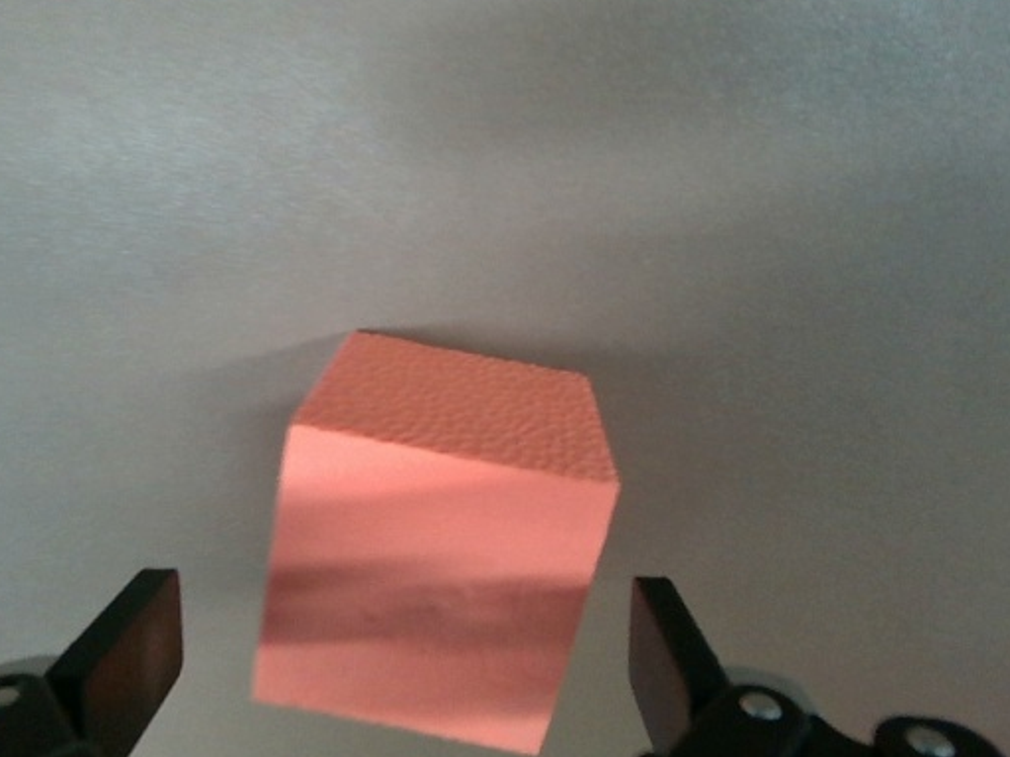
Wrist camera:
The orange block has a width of 2in.
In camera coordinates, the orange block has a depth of 5in.
